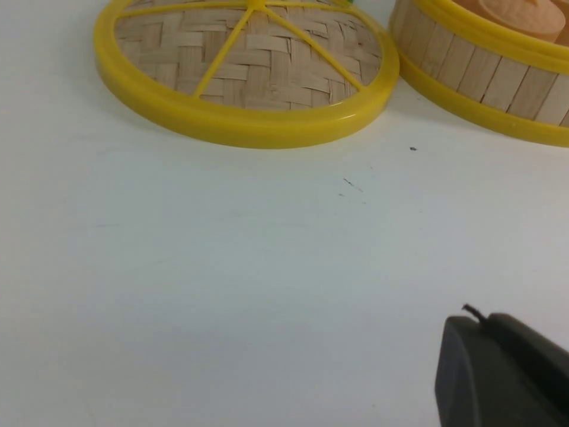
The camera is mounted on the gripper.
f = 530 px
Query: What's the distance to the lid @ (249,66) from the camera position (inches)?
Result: about 13.2 inches
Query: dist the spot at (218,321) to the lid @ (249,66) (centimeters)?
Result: about 17.3 centimeters
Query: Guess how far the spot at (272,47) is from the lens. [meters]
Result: about 0.347 meters
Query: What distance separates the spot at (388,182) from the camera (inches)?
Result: about 12.5 inches
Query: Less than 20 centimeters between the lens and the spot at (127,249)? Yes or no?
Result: no
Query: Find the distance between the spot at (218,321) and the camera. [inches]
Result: about 9.1 inches
